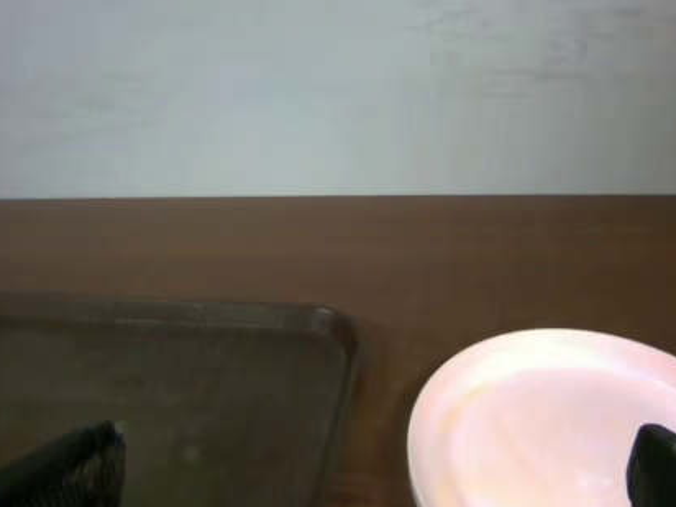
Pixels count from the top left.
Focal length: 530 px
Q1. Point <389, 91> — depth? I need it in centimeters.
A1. Its depth is about 57.5cm.

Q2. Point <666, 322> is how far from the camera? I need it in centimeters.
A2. About 38.1cm from the camera.

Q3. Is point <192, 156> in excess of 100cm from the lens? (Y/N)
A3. N

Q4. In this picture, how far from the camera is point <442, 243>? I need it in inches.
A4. The camera is 20.4in from point <442, 243>.

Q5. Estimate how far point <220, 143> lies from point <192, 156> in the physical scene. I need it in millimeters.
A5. They're about 40mm apart.

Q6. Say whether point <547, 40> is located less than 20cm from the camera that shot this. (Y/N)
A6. N

